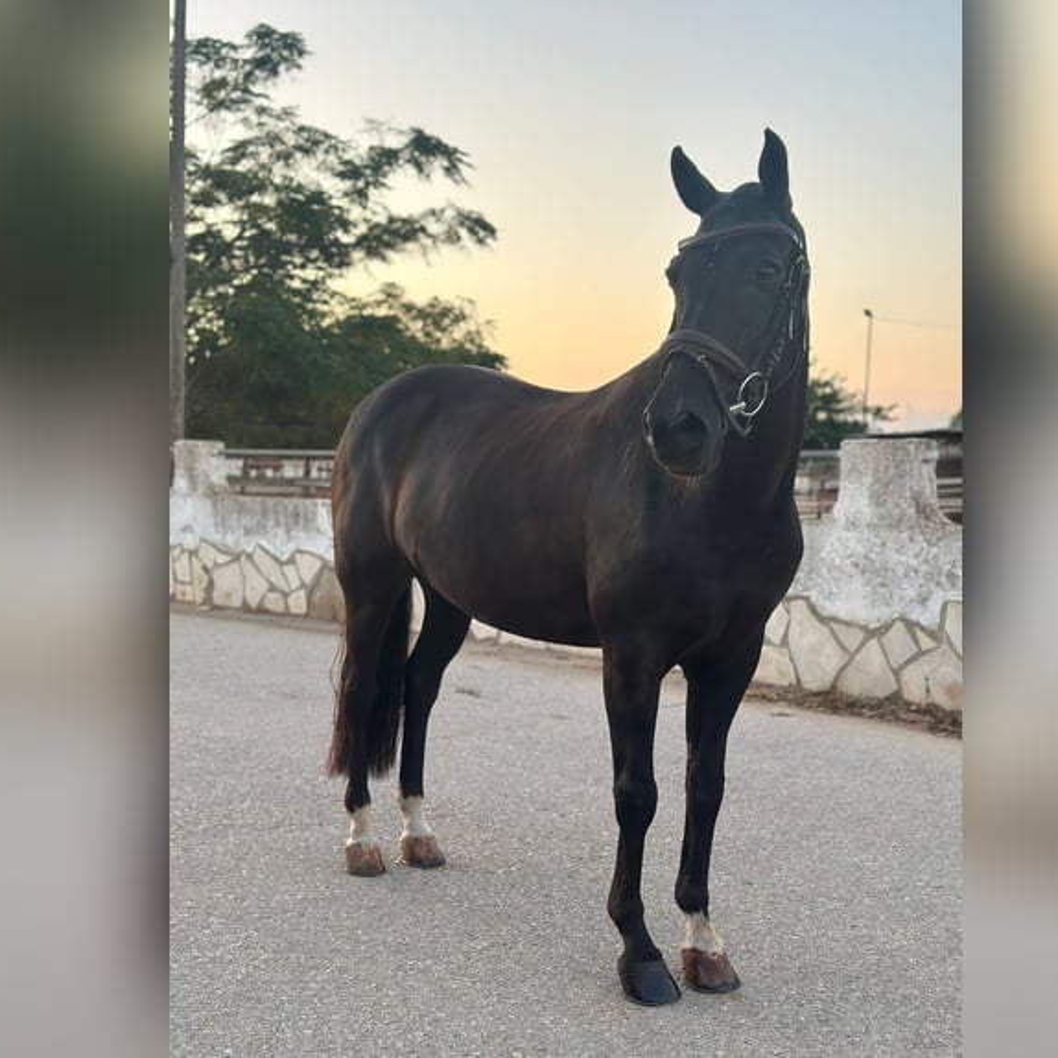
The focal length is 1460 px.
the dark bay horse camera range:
3.78 metres
